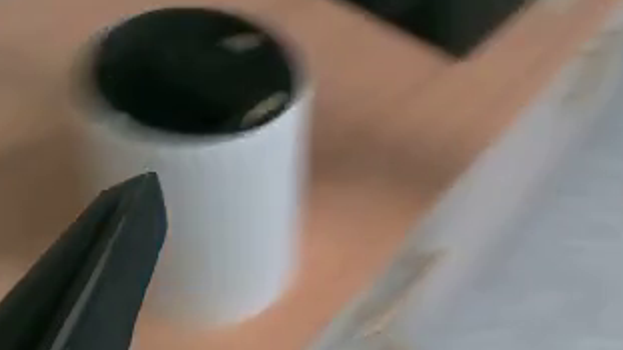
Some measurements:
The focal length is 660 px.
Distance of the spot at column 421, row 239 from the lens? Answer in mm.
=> roughly 631 millimeters
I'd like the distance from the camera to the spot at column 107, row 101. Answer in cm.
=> roughly 38.0 centimeters
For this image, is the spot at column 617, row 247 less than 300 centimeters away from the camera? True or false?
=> true
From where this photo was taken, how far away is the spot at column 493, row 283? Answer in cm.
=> roughly 151.7 centimeters
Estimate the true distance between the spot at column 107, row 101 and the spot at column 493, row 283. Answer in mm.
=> roughly 1301 millimeters
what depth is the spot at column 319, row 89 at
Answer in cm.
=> roughly 70.9 centimeters
